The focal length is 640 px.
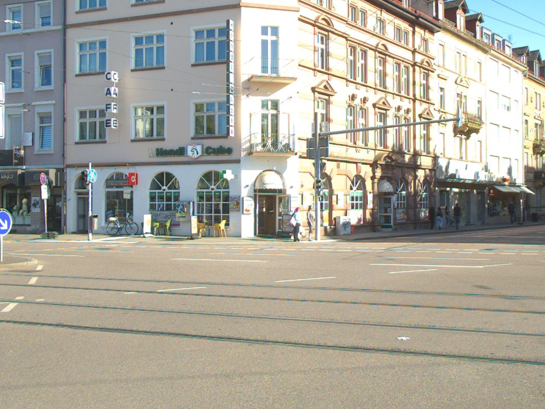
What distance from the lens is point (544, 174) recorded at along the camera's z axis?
68577 mm

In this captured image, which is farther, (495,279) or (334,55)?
(334,55)

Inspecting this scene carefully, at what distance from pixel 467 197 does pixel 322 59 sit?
23.4m

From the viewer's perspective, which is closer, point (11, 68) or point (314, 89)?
point (314, 89)

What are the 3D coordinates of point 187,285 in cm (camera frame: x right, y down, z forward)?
(-160, 144, 1199)

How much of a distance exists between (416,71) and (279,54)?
1605 cm

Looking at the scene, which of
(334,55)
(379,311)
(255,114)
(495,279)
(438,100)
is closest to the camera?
(379,311)

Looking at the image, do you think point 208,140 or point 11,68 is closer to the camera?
point 208,140

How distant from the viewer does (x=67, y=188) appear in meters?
37.7

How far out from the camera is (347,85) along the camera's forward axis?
1530 inches

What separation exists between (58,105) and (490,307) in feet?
110

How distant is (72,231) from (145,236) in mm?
6879

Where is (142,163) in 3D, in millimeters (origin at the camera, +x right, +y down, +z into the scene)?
(-7281, -2201, 35743)

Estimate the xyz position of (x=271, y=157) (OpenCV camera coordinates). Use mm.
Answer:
(-48, -2402, 33721)

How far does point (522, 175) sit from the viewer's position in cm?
6560

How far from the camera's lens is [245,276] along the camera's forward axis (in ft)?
43.9

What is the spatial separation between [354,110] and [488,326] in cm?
3294

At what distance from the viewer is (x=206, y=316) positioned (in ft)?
28.2

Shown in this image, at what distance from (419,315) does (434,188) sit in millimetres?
41605

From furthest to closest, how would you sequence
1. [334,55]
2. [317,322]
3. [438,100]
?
[438,100], [334,55], [317,322]

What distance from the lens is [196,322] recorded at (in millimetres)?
8160

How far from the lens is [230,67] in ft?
108

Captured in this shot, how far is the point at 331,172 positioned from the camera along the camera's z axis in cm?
3701
